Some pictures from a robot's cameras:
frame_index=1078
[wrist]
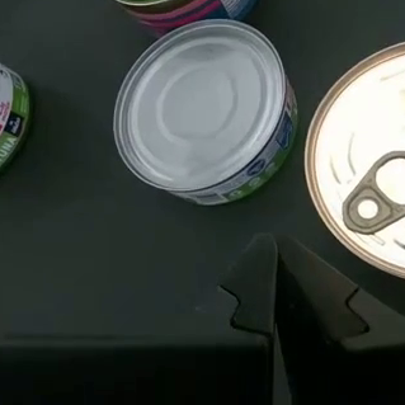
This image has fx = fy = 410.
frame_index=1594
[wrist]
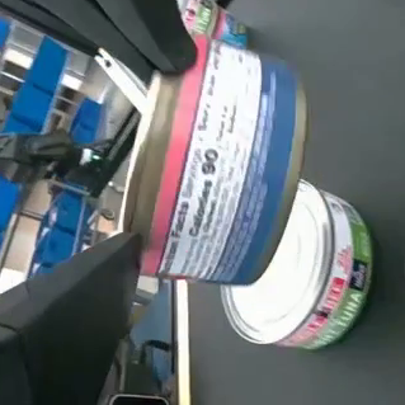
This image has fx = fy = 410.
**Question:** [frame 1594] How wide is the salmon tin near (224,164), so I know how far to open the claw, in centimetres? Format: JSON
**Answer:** {"estimate_cm": 4.4}

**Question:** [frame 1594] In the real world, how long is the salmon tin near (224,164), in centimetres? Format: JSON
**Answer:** {"estimate_cm": 6.9}

